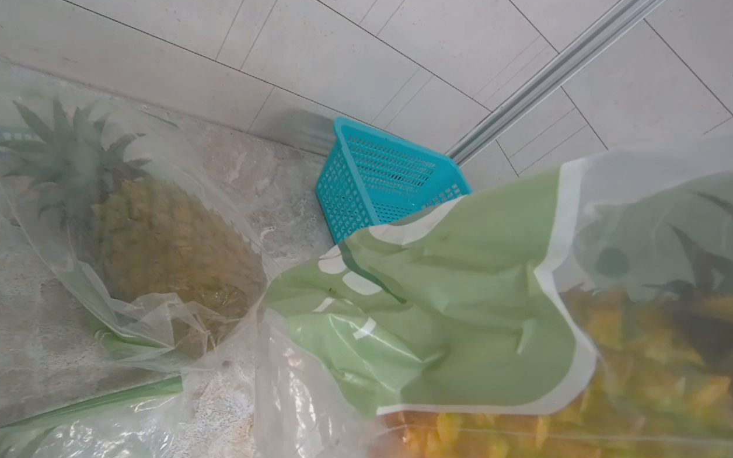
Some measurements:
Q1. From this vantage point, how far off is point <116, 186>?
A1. Roughly 28.4 cm.

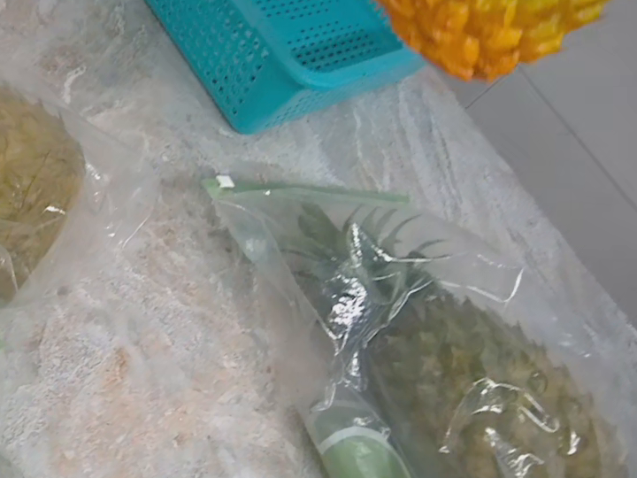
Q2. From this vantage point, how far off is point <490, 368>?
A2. Roughly 41.1 cm.

